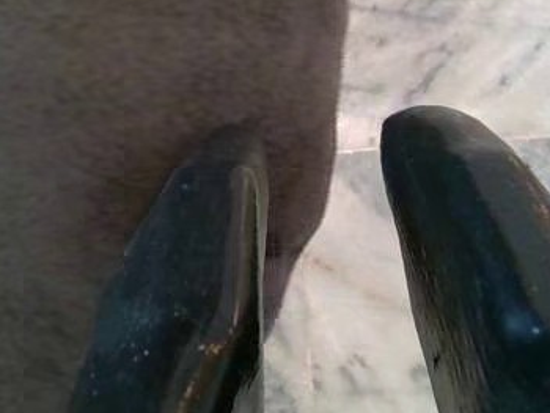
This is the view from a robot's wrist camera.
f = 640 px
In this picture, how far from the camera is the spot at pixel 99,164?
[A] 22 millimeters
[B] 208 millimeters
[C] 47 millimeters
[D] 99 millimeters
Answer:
D
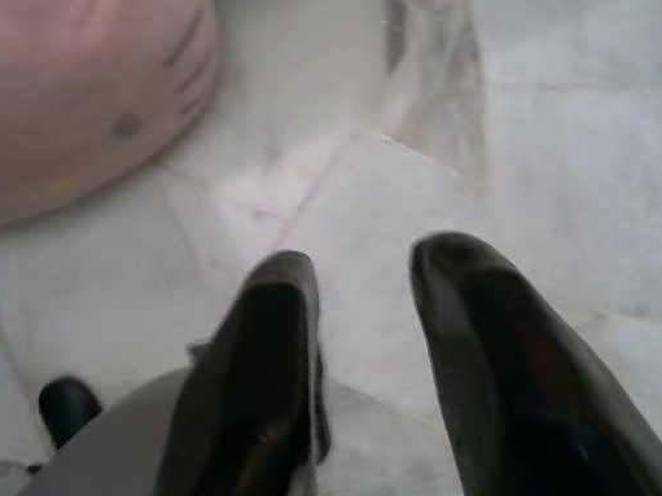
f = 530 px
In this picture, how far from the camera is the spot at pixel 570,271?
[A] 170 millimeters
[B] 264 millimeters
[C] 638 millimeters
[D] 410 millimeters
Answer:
C
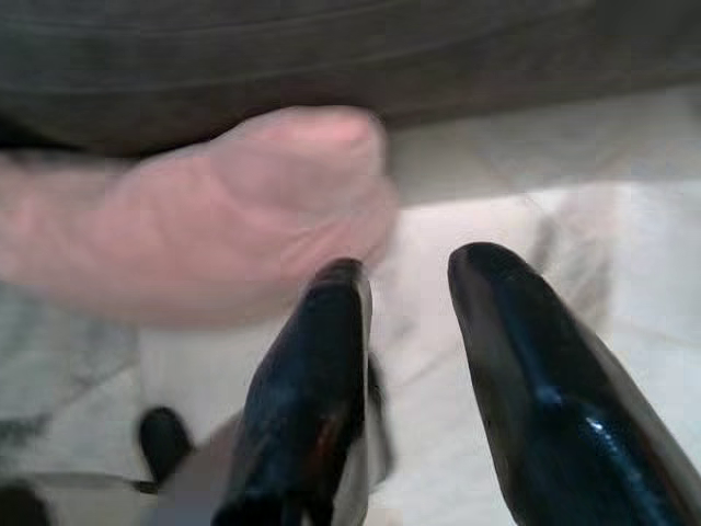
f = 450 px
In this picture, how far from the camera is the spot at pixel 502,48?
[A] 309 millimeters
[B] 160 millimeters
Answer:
A
